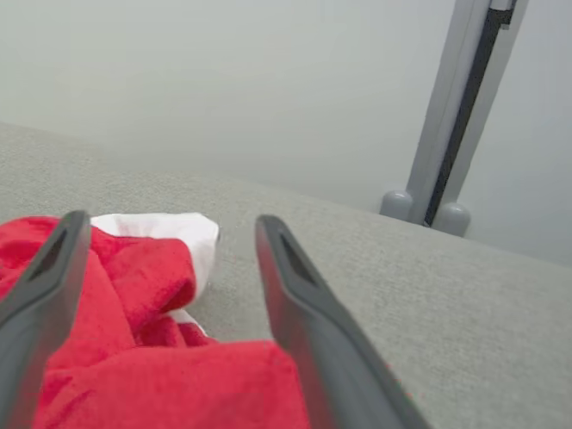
**Looking at this photo, what's the depth of the garment at pixel (147, 405)? Measure in m. Roughly is fine. Just the number.**
0.14

**Does the spot at (353, 0) or the spot at (11, 105) sit farther from the camera?**
spot at (11, 105)

**Camera distance of the spot at (177, 191)? Measure in m. Roughly is fine. Just the number.**
0.39

**The spot at (74, 188) and the spot at (438, 347): which is further from the camera?**
spot at (74, 188)

**camera-to-spot at (491, 204) minus camera-to-spot at (435, 267)? Measure in m. Roughly is fine. Just the number.**
0.29

